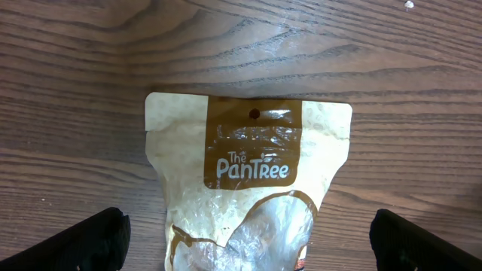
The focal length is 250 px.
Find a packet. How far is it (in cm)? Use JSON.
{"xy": [246, 155], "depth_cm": 17.3}
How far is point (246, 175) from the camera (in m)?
0.175
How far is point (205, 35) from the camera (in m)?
0.171
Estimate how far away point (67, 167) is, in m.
0.192
